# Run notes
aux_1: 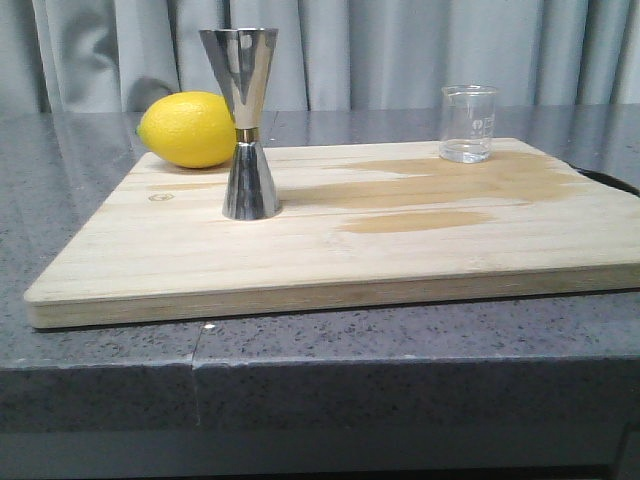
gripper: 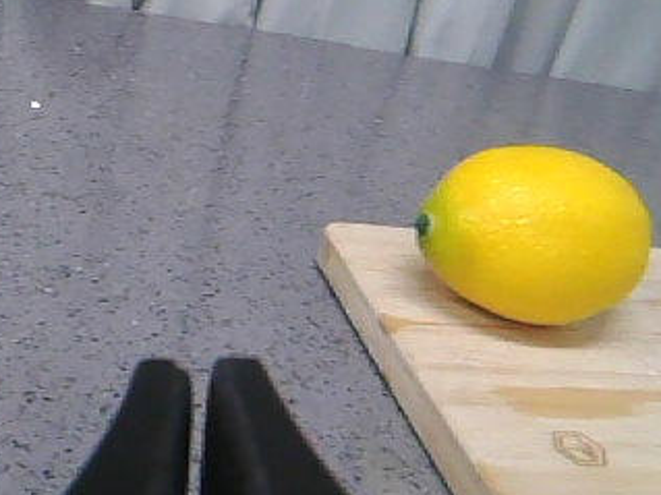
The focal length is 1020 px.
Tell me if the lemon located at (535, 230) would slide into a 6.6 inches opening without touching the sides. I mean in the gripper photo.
Yes.

